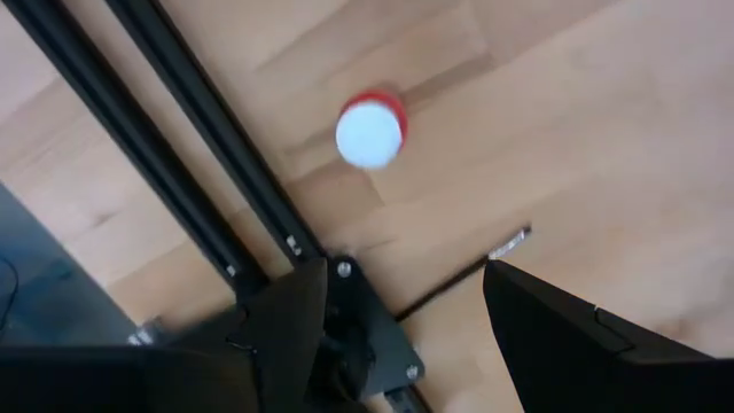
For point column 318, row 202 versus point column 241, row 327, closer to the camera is point column 241, row 327.
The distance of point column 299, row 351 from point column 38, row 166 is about 12.4 inches.
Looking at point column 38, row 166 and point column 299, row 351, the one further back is point column 38, row 166.
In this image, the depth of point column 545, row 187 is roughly 10.2 inches.
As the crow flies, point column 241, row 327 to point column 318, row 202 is 8.4 inches.
